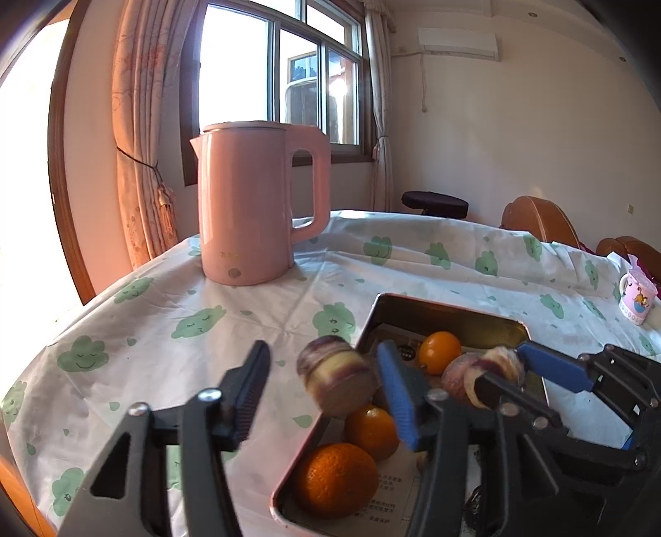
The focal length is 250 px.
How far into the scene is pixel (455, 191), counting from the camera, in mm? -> 2111
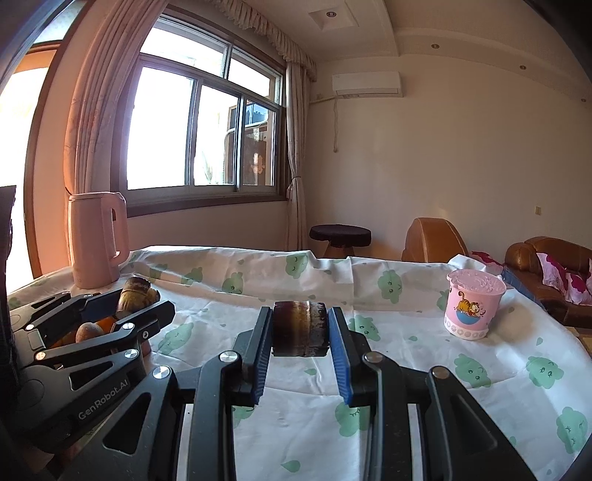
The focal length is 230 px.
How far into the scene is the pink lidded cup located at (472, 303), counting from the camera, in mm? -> 242
